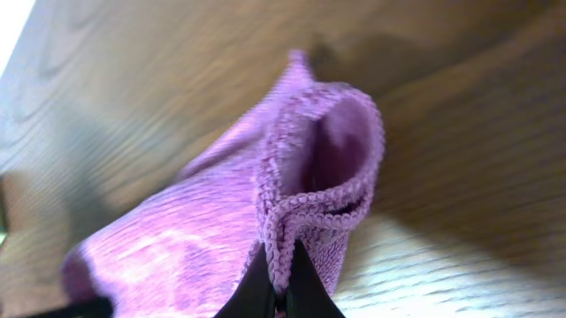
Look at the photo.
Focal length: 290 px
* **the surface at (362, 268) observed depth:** 4.9in.
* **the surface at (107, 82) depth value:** 9.8in.
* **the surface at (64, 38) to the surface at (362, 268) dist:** 14.2in.
